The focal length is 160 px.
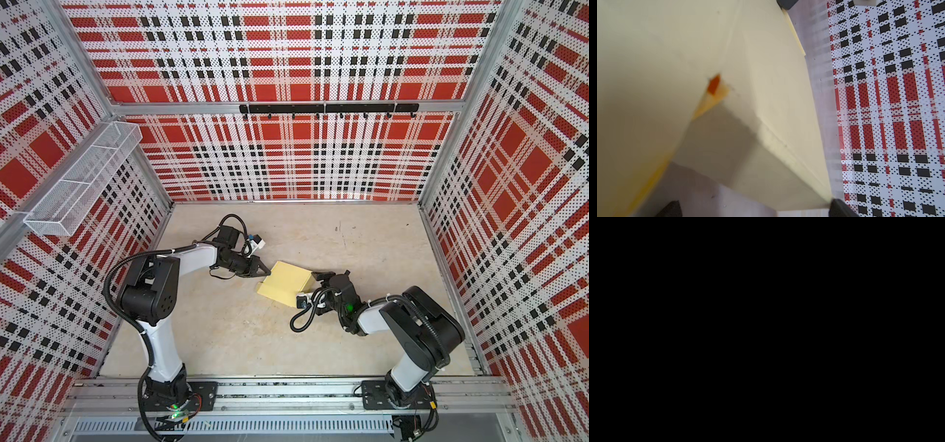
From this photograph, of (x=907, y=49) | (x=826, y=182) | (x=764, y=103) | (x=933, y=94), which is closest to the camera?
(x=764, y=103)

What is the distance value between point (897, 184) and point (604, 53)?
0.596 metres

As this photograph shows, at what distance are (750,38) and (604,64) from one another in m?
0.052

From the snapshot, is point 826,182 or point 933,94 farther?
point 933,94

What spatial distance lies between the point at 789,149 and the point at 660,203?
3.09 inches

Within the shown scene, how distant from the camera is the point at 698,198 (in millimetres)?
103

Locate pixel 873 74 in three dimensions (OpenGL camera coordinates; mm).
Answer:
(294, 89, -520)

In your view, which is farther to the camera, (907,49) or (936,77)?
(907,49)

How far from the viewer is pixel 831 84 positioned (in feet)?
1.571

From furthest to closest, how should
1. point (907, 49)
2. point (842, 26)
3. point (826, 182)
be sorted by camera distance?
1. point (842, 26)
2. point (907, 49)
3. point (826, 182)

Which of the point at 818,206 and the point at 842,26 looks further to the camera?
the point at 842,26

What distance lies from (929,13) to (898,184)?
1.352ft

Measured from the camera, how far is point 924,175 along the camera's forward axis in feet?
1.426

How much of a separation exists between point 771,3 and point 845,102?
0.485 m

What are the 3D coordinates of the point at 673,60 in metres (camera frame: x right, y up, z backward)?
(-0.029, 0.013, -0.047)

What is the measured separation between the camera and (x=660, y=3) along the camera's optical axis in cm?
4.5

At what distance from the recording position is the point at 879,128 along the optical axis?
1.634 feet

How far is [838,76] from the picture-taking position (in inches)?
22.49

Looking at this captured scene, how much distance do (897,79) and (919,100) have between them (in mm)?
71

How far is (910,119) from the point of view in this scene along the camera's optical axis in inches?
18.28

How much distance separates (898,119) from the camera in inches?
18.80

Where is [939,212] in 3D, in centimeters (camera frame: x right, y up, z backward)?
(38.5, -22.7, -41.3)

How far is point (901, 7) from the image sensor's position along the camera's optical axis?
501 millimetres
